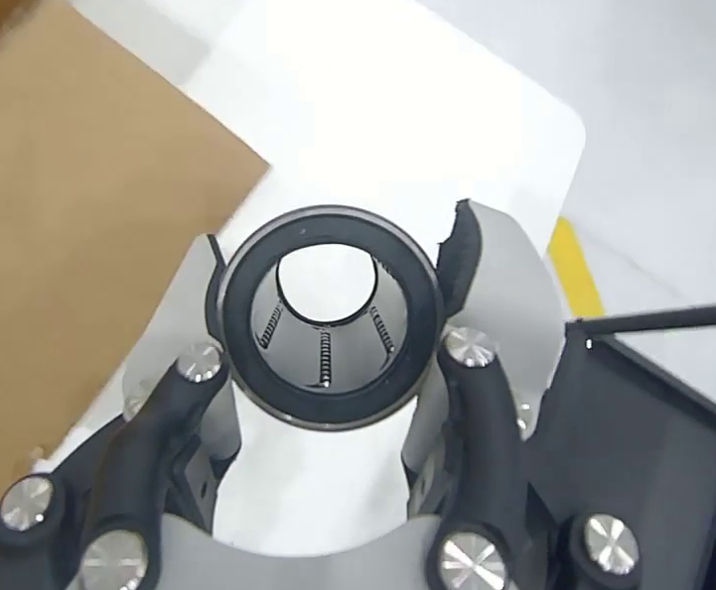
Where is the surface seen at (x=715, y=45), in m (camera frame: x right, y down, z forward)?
(1.224, -0.844, 1.561)

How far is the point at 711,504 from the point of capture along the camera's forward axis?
74.5cm

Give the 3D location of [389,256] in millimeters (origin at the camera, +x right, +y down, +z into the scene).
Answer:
(6, -8, 103)

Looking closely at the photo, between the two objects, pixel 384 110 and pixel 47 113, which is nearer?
pixel 47 113

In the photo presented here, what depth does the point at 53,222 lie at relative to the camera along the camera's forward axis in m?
0.167

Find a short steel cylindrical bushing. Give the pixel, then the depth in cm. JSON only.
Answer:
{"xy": [324, 371], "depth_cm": 11.5}

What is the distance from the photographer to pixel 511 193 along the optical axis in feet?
1.426

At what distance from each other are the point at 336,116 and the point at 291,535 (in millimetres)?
325

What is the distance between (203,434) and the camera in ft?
0.285

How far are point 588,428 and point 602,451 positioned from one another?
3.8cm

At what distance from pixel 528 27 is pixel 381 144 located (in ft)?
3.934

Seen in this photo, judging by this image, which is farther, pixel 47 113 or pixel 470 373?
pixel 47 113

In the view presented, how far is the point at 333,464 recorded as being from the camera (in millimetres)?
365

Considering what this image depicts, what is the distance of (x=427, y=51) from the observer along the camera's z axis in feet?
1.378

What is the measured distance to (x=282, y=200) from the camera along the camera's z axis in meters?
0.365

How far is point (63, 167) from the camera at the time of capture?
0.558 feet

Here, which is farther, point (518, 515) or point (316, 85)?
point (316, 85)

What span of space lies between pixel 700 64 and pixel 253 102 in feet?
5.832
